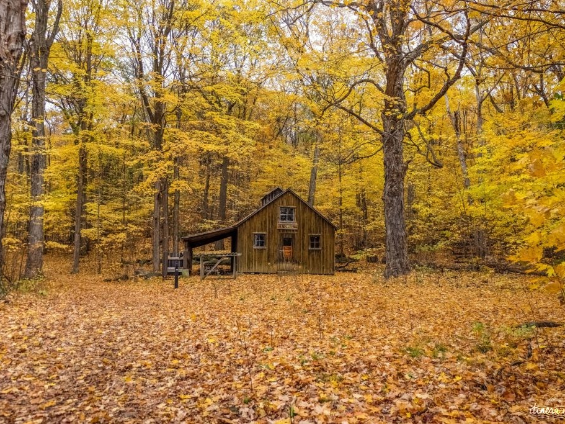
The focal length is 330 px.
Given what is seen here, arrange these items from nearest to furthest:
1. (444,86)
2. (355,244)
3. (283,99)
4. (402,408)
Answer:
(402,408) < (444,86) < (283,99) < (355,244)

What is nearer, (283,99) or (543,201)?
(543,201)

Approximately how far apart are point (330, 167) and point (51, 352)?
22919 millimetres

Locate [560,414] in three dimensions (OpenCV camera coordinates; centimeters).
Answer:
(302, 220, 366)

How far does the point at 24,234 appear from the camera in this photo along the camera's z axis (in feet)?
78.8

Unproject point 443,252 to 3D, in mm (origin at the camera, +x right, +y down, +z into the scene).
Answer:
(11897, 2970, 24821)

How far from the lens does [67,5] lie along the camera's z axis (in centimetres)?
1729

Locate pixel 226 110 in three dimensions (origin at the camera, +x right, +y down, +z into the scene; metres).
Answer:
(-4.11, -7.49, 24.62)

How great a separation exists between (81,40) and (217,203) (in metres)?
16.5

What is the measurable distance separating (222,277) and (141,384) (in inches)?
488

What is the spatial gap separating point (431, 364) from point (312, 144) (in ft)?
59.7

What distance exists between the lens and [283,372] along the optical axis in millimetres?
5528

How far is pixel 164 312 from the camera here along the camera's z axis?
33.4ft

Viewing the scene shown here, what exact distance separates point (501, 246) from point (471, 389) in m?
20.1

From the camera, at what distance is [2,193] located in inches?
394

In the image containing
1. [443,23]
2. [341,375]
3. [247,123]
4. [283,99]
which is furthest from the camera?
[283,99]

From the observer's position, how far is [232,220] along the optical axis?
2968 cm

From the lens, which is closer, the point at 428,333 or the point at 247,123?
the point at 428,333

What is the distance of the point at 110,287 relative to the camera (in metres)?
15.7

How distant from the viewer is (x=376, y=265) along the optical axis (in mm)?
22571

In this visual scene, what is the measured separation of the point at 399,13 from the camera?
8203mm

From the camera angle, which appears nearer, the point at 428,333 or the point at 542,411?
the point at 542,411

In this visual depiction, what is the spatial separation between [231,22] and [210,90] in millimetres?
3788
